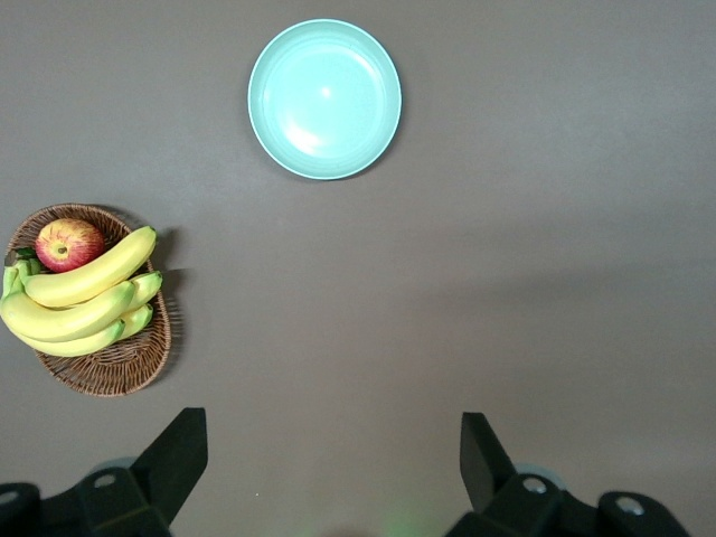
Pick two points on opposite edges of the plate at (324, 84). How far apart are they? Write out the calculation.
True size ≈ 19.8 cm
Opposite edges: (248, 99), (401, 99)
Size in pixels = 401 - 248 = 153 px
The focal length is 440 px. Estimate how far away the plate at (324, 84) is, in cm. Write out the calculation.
Distance = focal length * true size / size in pixels = 440 * 19.8 / 153 = 56.9 cm
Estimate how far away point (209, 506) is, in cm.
68.8
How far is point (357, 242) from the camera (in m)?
0.614
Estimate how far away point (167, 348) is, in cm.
61.0
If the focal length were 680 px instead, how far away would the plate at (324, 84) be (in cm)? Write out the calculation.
Distance = focal length * true size / size in pixels = 680 * 19.8 / 153 = 88.0 cm
